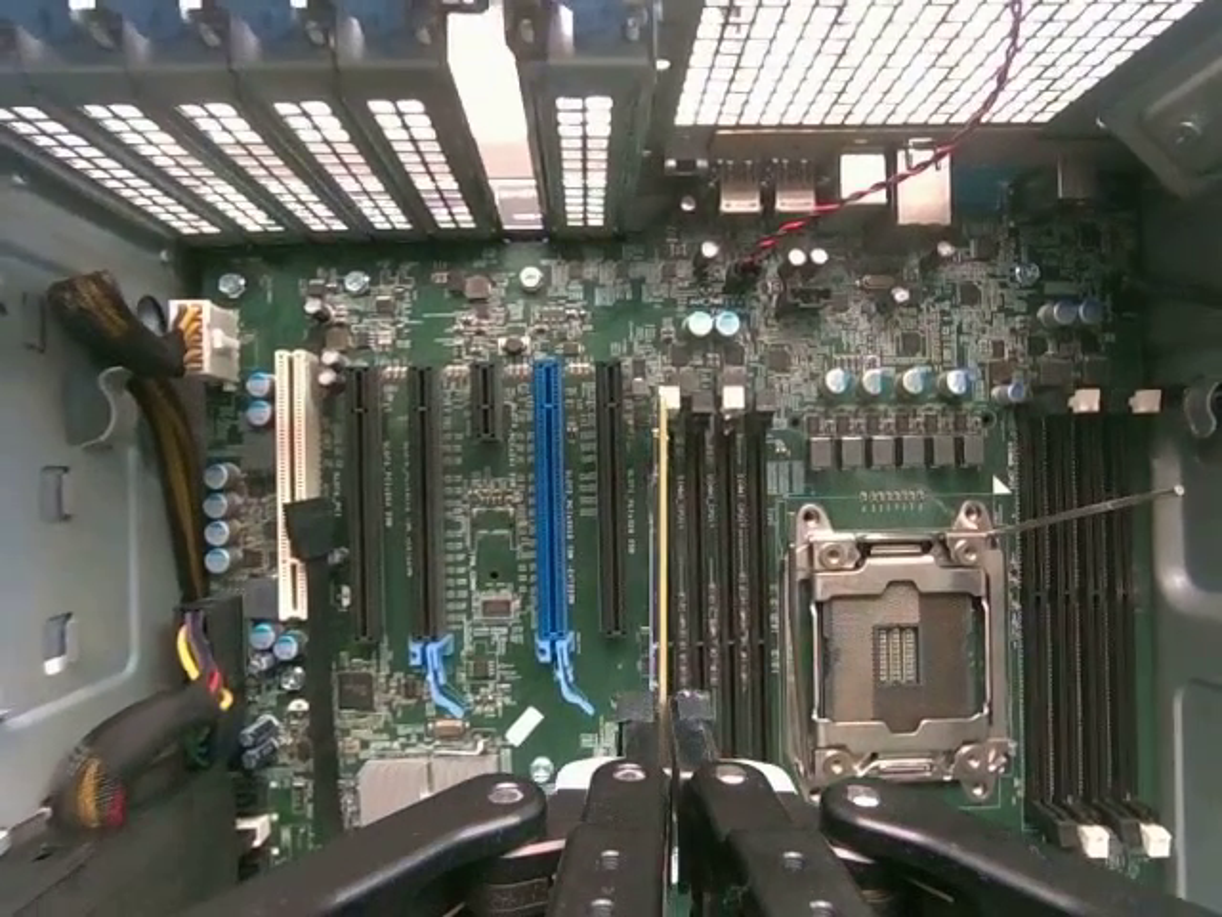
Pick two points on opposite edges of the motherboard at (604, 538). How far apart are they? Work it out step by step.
Real size ≈ 30.4 cm
Edges: (213, 548), (1124, 525)
Size in pixels = sqrt((1124 - 213)^2 + (548 - 525)^2) = 911 px
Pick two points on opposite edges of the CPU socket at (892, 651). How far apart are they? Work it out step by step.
Real size ≈ 7.6 cm
Edges: (789, 654), (1006, 649)
Size in pixels = sqrt((1006 - 789)^2 + (654 - 649)^2) = 217 px
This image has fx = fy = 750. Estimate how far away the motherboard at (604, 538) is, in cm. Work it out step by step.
Distance = focal length * real size / size in pixels = 750 * 30.4 / 911 = 25.0 cm
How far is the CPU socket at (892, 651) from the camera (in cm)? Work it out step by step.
Distance = focal length * real size / size in pixels = 750 * 7.6 / 217 = 26.3 cm
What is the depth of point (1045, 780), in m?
0.252
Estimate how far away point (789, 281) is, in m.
0.251
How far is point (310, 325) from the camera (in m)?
0.250
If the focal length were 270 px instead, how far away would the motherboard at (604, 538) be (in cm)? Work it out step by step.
Distance = focal length * real size / size in pixels = 270 * 30.4 / 911 = 9.0 cm
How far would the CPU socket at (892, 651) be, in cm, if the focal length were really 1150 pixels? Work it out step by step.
Distance = focal length * real size / size in pixels = 1150 * 7.6 / 217 = 40.3 cm
